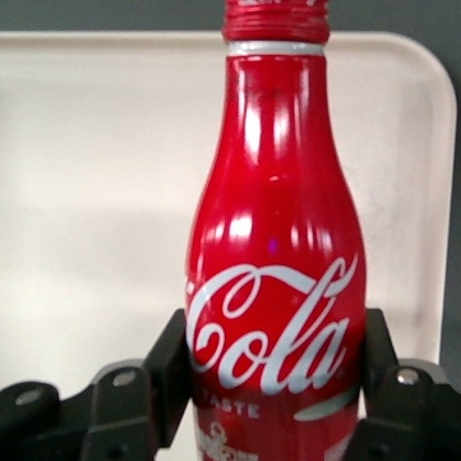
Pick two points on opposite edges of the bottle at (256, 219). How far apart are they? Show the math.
Physical span: about 4.1 cm
Endpoints: (194, 219), (358, 219)
Span in pixels = 358 - 194 = 164 px
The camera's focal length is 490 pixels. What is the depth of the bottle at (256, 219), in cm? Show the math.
Distance = focal length * physical span / span in pixels = 490 * 4.1 / 164 = 12.2 cm
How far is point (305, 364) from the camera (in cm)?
11.9
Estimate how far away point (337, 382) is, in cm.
12.5
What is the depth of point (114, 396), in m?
0.100
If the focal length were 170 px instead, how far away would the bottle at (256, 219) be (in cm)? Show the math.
Distance = focal length * physical span / span in pixels = 170 * 4.1 / 164 = 4.2 cm
